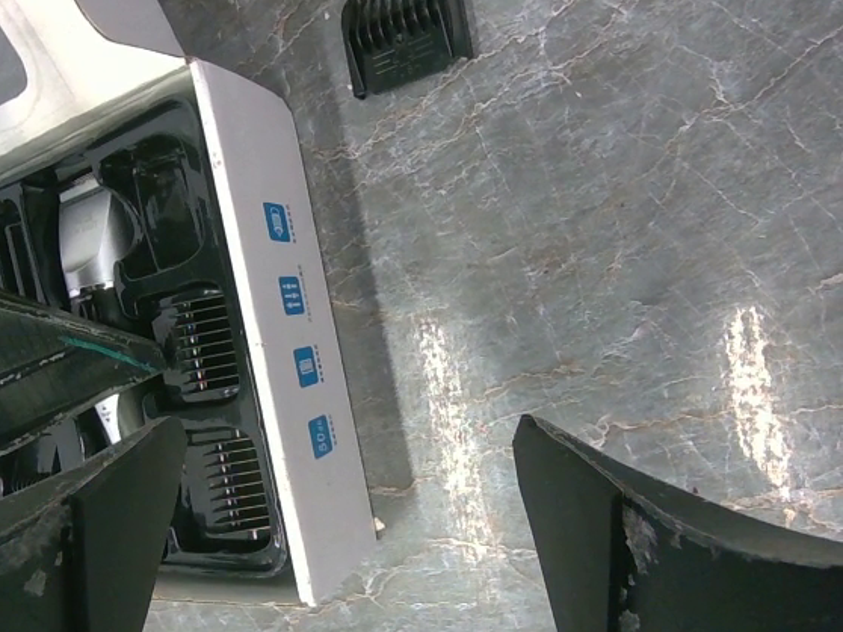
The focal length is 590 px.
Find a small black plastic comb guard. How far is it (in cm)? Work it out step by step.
Pixel: (405, 34)
Edge pixels: (346, 46), (468, 24)
Apparent size = sqrt((468 - 346)**2 + (46 - 24)**2) = 124 px
Real size ~ 4.9 cm
Depth = focal length * real size / apparent size = 590 * 4.9 / 124 = 23.3 cm
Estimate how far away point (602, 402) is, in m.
0.22
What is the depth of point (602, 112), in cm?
20.9
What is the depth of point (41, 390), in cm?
22.5
